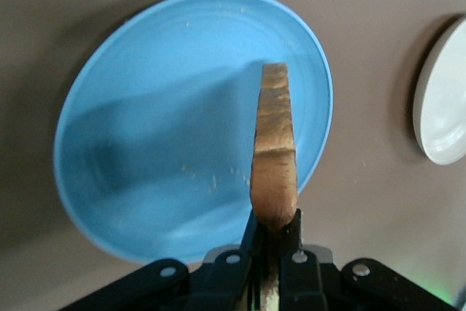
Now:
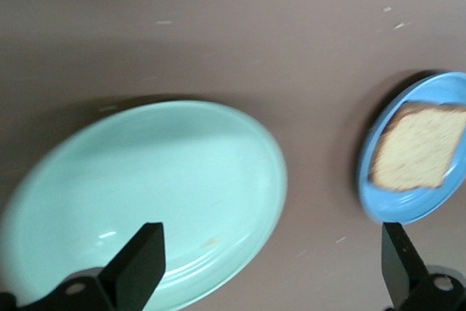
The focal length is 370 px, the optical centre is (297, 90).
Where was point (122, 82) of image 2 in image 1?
out of view
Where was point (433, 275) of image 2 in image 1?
on the gripper
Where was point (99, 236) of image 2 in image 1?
out of view
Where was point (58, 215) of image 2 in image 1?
out of view
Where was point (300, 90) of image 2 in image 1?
out of view
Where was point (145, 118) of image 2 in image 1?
out of view
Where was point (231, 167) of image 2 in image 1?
out of view
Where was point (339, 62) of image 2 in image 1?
out of view
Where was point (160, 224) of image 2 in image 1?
on the gripper
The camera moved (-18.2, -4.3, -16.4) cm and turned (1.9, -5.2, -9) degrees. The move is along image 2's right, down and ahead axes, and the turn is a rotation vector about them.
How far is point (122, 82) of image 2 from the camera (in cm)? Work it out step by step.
Match in image 1: out of view, so can't triangulate
Depth by eye ≈ 25.2 cm
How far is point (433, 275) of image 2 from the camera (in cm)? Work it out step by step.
Match in image 1: it moves with the camera, so can't triangulate
Depth by eye ≈ 11.0 cm
